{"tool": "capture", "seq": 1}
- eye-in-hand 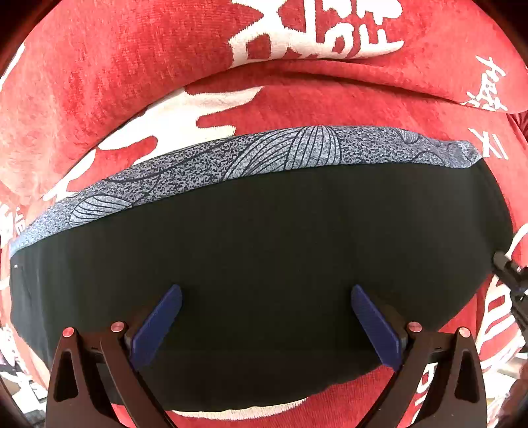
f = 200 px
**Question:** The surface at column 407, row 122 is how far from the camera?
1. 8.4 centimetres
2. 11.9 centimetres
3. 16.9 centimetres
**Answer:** 3. 16.9 centimetres

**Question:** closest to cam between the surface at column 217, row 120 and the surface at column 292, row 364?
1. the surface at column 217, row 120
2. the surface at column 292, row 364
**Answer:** 2. the surface at column 292, row 364

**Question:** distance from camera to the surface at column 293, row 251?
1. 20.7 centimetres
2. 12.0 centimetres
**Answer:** 2. 12.0 centimetres

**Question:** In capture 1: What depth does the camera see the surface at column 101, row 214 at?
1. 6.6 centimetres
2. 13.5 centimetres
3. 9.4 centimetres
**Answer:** 2. 13.5 centimetres

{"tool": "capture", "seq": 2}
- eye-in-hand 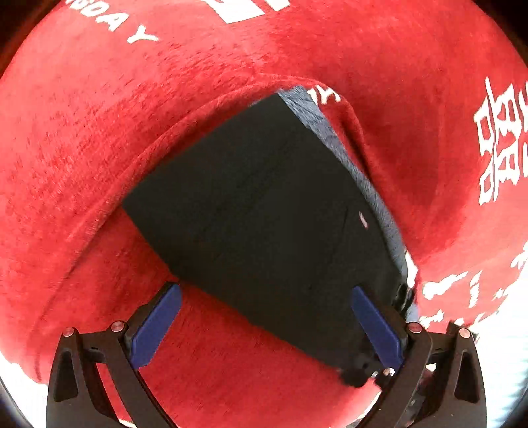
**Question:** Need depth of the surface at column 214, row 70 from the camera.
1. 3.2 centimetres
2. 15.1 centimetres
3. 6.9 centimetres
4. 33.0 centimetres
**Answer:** 2. 15.1 centimetres

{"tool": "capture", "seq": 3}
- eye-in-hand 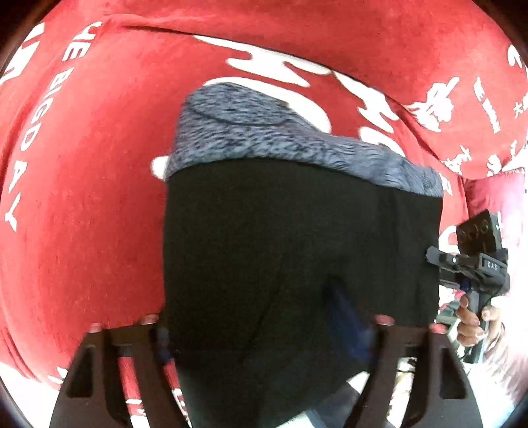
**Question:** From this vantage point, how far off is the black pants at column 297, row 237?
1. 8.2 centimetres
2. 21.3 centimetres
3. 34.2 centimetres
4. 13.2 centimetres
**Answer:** 1. 8.2 centimetres

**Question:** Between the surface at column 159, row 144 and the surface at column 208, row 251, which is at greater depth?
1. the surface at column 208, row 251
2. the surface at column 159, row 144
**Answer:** 2. the surface at column 159, row 144

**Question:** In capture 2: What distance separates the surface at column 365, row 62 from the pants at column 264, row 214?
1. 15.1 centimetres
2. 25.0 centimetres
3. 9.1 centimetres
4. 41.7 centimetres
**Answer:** 2. 25.0 centimetres

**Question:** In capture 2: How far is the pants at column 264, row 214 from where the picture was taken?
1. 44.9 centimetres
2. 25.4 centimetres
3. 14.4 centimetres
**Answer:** 3. 14.4 centimetres

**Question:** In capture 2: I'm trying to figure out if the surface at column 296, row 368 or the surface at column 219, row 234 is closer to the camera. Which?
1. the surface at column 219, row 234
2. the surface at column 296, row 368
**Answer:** 1. the surface at column 219, row 234

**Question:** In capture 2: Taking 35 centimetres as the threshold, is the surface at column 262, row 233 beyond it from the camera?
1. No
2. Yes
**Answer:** 1. No

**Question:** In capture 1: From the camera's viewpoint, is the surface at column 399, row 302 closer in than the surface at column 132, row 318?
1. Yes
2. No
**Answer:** 2. No

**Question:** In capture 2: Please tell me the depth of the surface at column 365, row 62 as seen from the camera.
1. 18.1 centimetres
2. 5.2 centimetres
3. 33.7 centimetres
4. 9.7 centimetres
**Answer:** 1. 18.1 centimetres

